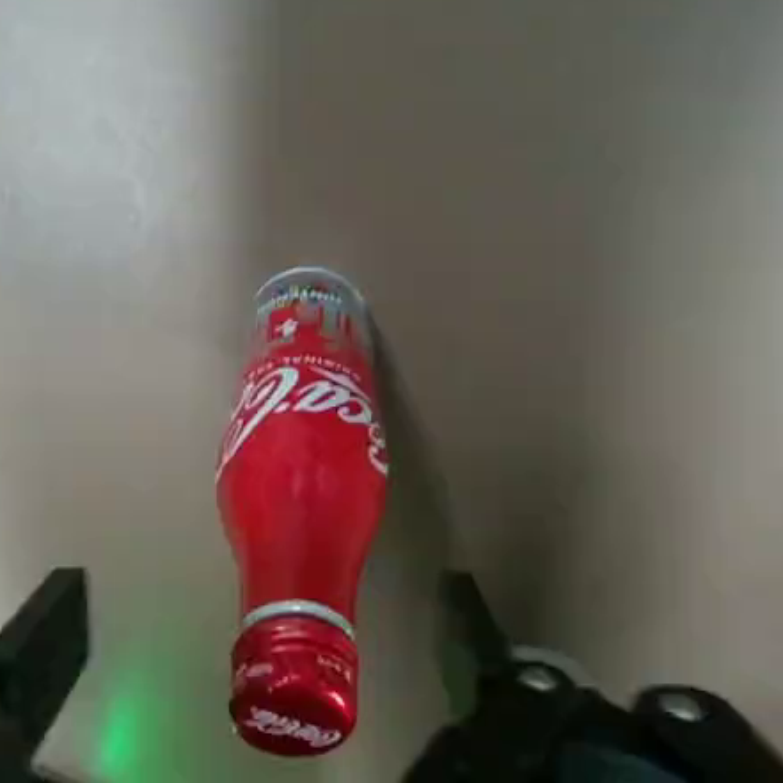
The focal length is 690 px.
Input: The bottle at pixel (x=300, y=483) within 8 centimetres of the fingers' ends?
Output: Yes
